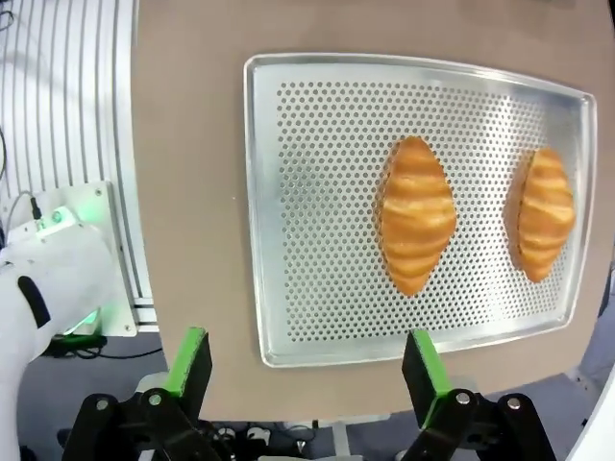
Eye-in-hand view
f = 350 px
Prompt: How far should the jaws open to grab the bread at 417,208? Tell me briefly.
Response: Probably around 6.7cm.

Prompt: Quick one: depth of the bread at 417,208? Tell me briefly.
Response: Roughly 28.1cm from the viewpoint.

